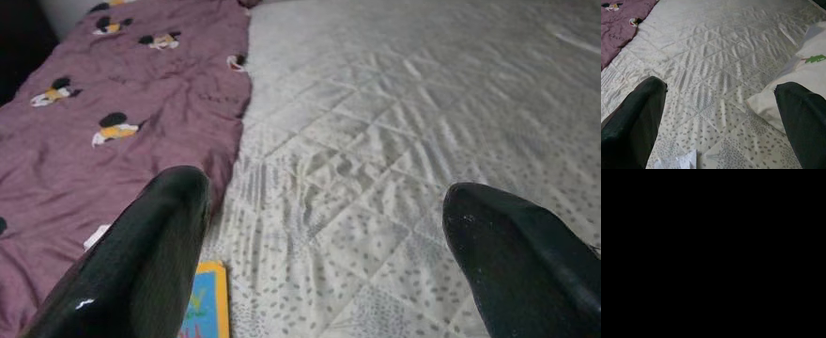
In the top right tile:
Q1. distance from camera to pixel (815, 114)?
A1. 7.0 centimeters.

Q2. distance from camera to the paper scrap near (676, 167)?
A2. 36.8 centimeters.

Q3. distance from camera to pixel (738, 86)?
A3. 56.6 centimeters.

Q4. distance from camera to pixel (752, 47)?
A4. 74.1 centimeters.

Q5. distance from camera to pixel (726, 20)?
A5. 93.7 centimeters.

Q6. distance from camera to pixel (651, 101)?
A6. 7.5 centimeters.

